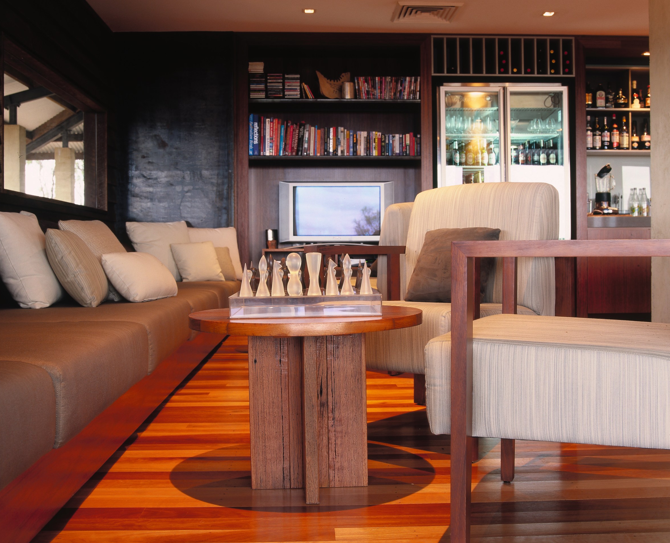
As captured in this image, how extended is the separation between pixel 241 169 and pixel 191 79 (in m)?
0.91

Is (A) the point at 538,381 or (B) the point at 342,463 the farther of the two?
(B) the point at 342,463

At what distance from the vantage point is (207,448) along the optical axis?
1.93 m

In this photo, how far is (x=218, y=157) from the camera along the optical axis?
5144mm

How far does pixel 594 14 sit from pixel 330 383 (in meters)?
4.48

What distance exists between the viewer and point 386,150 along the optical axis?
5.20 m

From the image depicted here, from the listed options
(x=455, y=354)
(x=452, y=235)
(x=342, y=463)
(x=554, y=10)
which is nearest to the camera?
(x=455, y=354)

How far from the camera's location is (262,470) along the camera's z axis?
5.18 ft

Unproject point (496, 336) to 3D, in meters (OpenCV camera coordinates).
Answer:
(0.33, 0.13, 1.19)

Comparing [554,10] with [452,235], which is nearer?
[452,235]

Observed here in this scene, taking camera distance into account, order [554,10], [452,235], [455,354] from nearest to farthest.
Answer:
[455,354] < [452,235] < [554,10]

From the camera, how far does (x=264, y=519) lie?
1.38 metres

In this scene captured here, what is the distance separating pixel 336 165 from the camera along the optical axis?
5410mm

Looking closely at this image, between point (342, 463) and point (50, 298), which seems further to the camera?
point (50, 298)

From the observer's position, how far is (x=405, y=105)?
207 inches

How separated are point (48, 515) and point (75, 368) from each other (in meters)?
0.32

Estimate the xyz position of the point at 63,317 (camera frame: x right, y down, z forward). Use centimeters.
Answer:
(-96, 16, 208)

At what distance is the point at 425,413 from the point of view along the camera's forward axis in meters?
2.32

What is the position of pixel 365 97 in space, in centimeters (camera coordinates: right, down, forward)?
(26, -152, 516)

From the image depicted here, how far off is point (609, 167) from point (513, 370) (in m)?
4.82

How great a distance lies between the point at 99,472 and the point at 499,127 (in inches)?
176

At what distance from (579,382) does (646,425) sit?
0.42 ft

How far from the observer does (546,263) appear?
2.12m
